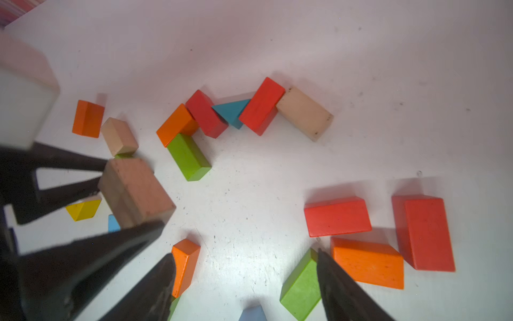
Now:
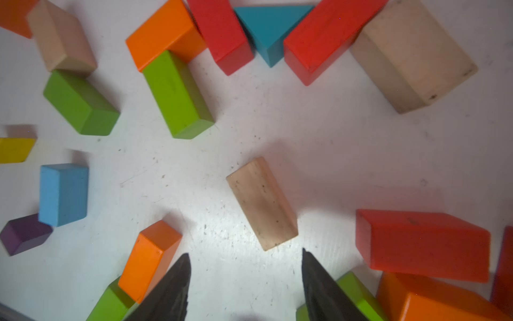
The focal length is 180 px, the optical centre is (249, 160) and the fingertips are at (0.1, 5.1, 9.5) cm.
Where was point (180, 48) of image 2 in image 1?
[186, 130]
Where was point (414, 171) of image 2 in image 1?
[330, 174]
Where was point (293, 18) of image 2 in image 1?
[241, 106]
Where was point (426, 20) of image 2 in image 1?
[303, 97]
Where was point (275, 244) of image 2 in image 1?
[261, 239]
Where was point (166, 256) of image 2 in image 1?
[190, 260]
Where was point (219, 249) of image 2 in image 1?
[225, 251]
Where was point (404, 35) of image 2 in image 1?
[295, 106]
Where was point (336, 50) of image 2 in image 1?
[266, 117]
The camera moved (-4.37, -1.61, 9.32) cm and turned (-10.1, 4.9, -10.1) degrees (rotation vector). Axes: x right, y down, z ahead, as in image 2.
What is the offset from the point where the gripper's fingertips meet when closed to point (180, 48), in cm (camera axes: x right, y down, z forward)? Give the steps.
In image 1: (186, 130)
Lens distortion: small, but non-square pixels can throw off triangulation
Depth by eye ≈ 15.2 cm
Right of the camera ≈ -5.8 cm
Down from the camera ≈ -8.8 cm
Offset = (right, down, depth) − fingertips = (-5.8, -8.8, 15.2) − (0.1, 5.1, 9.5) = (-5.9, -13.9, 5.7) cm
Between the fingers? no
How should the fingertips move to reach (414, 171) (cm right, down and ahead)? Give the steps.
In image 1: (330, 174)
Lens distortion: small
With the camera's turn undone = (330, 174) rotated by (10.1, -4.9, 10.1) degrees = (311, 155)
Shift in x = 311 − 414 = -103 px
Pixels from centre = 311 − 249 = 62 px
Depth = (focal length × move right − pixels from centre × move ahead) / shift = (180 × (-4.37) − 62 × 9.32) / (-103) = (-786.6 − 577.84) / (-103) = -1364.44 / (-103) = 13.2 cm
Right of the camera = (x − centre x) × depth / focal length = (414 − 249) × 13.2 / 180 = 12.1 cm
Down from the camera = (y − centre y) × depth / focal length = (171 − 160) × 13.2 / 180 = 0.8 cm
Offset = (right, down, depth) − fingertips = (12.1, 0.8, 13.2) − (0.1, 5.1, 9.5) = (12.0, -4.3, 3.7) cm
Between the fingers? no
